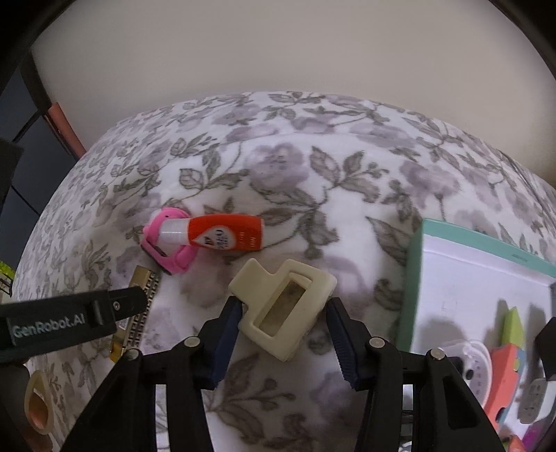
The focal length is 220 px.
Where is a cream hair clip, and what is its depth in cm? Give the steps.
Pixel: (285, 306)
Endpoints: (249, 337), (299, 261)
Span in the image = √((299 − 249)² + (337 − 261)²) = 91 px
Physical span ≈ 5.0 cm
Distance from the camera = focal length × physical span ÷ span in the image = 220 × 5.0 ÷ 91 = 12.1 cm
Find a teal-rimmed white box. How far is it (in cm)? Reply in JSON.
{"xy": [417, 278], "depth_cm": 10.2}
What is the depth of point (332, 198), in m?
0.170
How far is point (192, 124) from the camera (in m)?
0.290
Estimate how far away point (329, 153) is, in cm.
19.8
